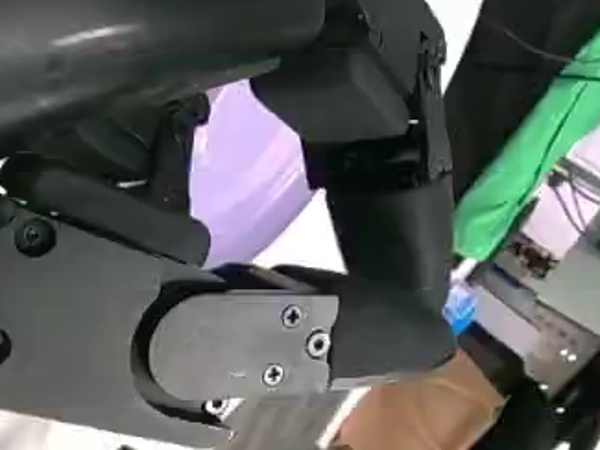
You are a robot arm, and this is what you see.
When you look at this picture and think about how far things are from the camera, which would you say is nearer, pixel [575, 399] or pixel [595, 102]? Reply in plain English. Looks like pixel [595, 102].
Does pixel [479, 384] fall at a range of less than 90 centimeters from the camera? no
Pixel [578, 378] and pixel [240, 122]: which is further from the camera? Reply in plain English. Pixel [578, 378], it's more distant.
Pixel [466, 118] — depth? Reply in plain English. About 93 centimeters from the camera.
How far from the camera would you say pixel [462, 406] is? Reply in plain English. Estimated at 162 centimeters.
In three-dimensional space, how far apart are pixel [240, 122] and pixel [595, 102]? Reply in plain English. Looks like 80 centimeters.
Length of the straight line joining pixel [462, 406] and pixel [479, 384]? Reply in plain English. approx 6 centimeters
